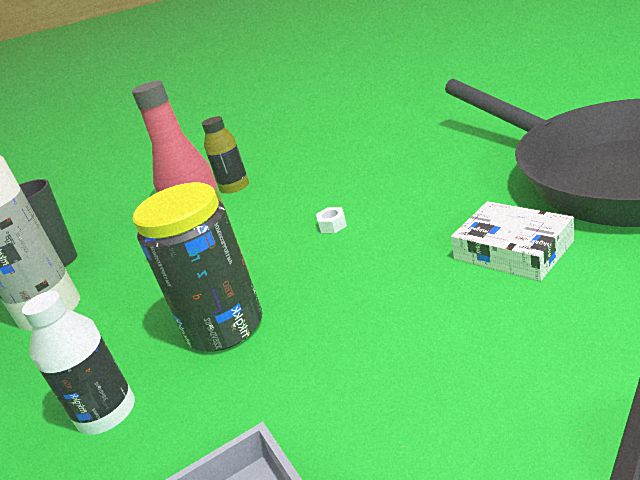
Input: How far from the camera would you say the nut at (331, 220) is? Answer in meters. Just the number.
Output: 0.714
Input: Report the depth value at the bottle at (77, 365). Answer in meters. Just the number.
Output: 0.494
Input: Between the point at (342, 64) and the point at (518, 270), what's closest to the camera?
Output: point at (518, 270)
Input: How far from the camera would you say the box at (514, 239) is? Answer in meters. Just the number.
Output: 0.574
